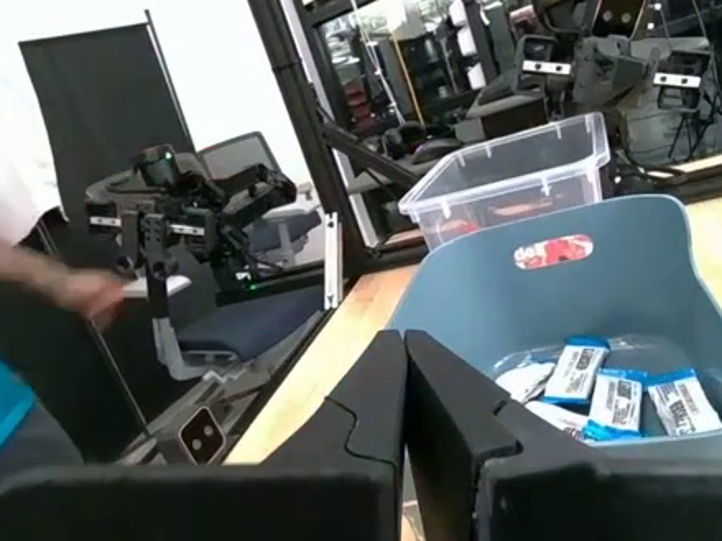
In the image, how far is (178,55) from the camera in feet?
9.189

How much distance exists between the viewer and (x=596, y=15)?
513 millimetres

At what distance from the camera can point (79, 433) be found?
2167 millimetres

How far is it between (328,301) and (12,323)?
1.787 meters

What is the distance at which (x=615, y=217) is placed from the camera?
405 mm

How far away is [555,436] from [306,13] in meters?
3.983

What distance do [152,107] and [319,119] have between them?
1.917 metres

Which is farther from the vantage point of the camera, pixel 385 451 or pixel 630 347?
pixel 630 347

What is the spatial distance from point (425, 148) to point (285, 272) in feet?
1.722

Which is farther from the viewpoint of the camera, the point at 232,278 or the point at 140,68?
the point at 140,68

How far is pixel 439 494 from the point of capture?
0.077 meters

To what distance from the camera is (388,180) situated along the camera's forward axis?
835 millimetres

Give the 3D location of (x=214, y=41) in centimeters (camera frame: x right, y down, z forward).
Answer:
(-84.7, -132.1, 305.0)

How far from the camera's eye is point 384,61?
3.569m

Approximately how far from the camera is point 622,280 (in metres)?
0.417

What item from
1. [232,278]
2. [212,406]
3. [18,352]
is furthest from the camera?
[18,352]

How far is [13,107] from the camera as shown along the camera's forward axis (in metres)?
1.907

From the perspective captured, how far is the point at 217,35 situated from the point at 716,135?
119.69 inches

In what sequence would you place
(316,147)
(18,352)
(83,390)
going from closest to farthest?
(316,147)
(18,352)
(83,390)

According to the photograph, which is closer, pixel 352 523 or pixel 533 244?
pixel 352 523

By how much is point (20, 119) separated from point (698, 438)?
2298mm

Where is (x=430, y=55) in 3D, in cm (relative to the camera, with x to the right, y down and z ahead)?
(44.2, -138.3, 340.6)

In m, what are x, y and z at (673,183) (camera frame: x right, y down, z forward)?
(0.415, -0.116, 0.708)
